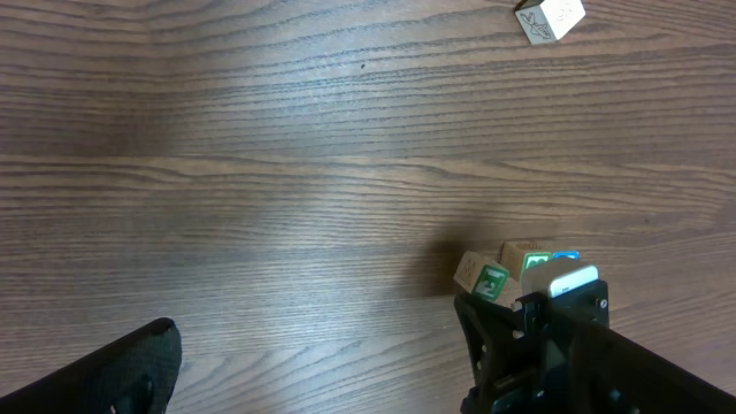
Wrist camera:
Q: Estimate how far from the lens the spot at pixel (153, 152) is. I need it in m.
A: 0.243m.
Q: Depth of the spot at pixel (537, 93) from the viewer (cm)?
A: 31.4cm.
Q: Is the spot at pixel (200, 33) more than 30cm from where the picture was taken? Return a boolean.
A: False
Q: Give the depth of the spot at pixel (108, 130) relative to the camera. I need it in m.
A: 0.231m.
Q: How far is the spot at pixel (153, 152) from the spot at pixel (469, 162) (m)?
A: 0.237m.
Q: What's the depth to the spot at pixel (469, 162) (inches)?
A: 12.4in.
